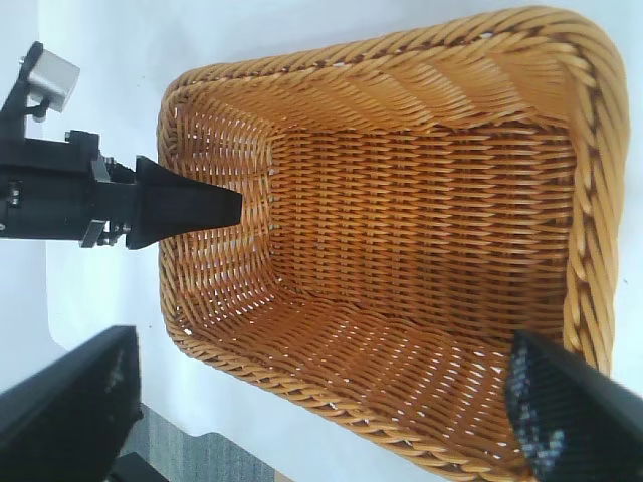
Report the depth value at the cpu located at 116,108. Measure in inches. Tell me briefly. I can't find the cpu in this picture.
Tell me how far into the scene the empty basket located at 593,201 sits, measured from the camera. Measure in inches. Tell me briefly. From the lens, the empty basket located at 593,201 is about 6.9 inches away.
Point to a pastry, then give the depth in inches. No pastry in view, so I can't say.
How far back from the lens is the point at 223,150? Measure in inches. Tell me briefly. The point at 223,150 is at a depth of 14.1 inches.
